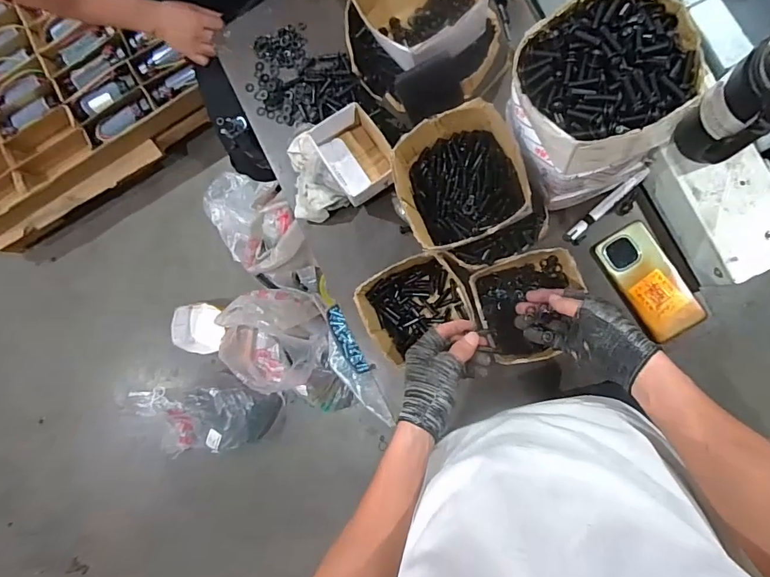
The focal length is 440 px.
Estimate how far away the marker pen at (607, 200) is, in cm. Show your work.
Edges: (567, 241), (649, 166)
Real size across the view ≈ 16.0 cm
Size in the image = √((649 - 567)² + (241 - 166)²) = 111 px
Depth = focal length · real size / size in the image = 440 · 16.0 / 111 = 63.4 cm
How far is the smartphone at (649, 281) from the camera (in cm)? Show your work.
Edges: (612, 234), (682, 334)
Real size across the view ≈ 17.3 cm
Size in the image = √((682 - 612)² + (334 - 234)²) = 122 px
Depth = focal length · real size / size in the image = 440 · 17.3 / 122 = 62.4 cm
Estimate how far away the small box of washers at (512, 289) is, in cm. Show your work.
Edges: (476, 318), (586, 286)
Real size across the view ≈ 16.2 cm
Size in the image = √((586 - 476)² + (318 - 286)²) = 115 px
Depth = focal length · real size / size in the image = 440 · 16.2 / 115 = 62.0 cm
